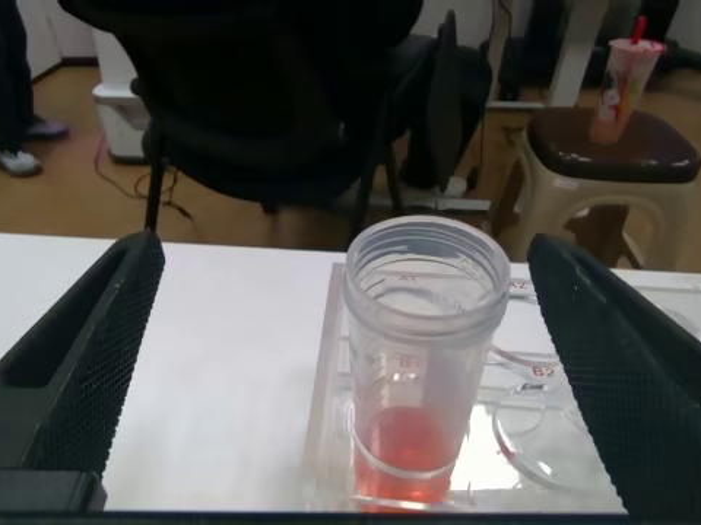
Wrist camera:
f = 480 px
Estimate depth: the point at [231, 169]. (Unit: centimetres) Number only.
94.2
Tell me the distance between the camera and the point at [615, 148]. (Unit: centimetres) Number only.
96.2
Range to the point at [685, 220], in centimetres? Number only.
98.2
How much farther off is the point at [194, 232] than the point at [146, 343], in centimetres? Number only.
128.8
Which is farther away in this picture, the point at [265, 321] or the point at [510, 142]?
point at [510, 142]
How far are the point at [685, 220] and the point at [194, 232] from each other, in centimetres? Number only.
128.3
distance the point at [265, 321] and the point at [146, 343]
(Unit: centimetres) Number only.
6.0
